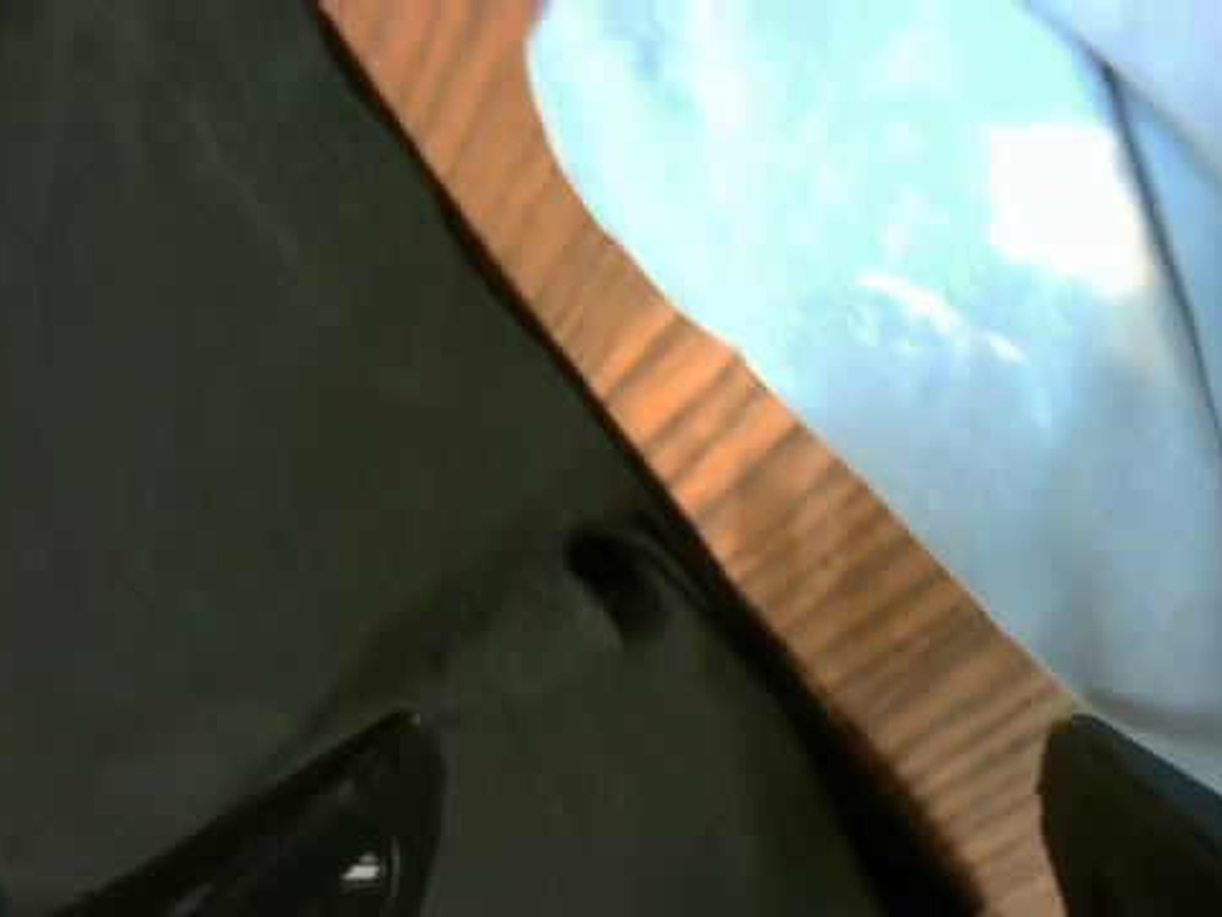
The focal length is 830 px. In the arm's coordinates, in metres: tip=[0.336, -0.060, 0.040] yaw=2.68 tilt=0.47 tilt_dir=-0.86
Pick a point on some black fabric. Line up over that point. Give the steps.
Black fabric: at (278, 467)
Spot straight below the gripper: (867, 594)
Offset right in the picture ≈ -0.152 m
Offset up in the picture ≈ 0.003 m
Picture right, in the arm's axes = (cos(yaw), sin(yaw)) = (cos(2.68), sin(2.68)) = (-0.895, 0.445)
Picture up, in the arm's axes = (-sin(yaw), cos(yaw)) = (-0.445, -0.895)
Move = offset right × picture right + offset up × picture up = -0.152 × (-0.895, 0.445) + 0.003 × (-0.445, -0.895) = (0.135, -0.070) m
Goal = tip + move = (0.336, -0.060) + (0.135, -0.070) = (0.471, -0.130) m
Distance to move = √(0.135² + (-0.070)²) = 0.152 m
Lined up already (within 0.02 m)? 0.152 ≥ 0.02, so no
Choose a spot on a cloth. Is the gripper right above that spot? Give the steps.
Cloth: at (1116, 245)
Spot straight below the gripper: (867, 594)
Offset right in the picture ≈ 0.033 m
Offset up in the picture ≈ 0.057 m
Picture right, in the arm's axes = (cos(yaw), sin(yaw)) = (cos(2.68), sin(2.68)) = (-0.895, 0.445)
Picture up, in the arm's axes = (-sin(yaw), cos(yaw)) = (-0.445, -0.895)
Move = offset right × picture right + offset up × picture up = 0.033 × (-0.895, 0.445) + 0.057 × (-0.445, -0.895) = (-0.055, -0.036) m
Goal = tip + move = (0.336, -0.060) + (-0.055, -0.036) = (0.281, -0.096) m
Distance to move = √((-0.055)² + (-0.036)²) = 0.066 m
Lined up (within 0.02 m)? 0.066 ≥ 0.02, so no
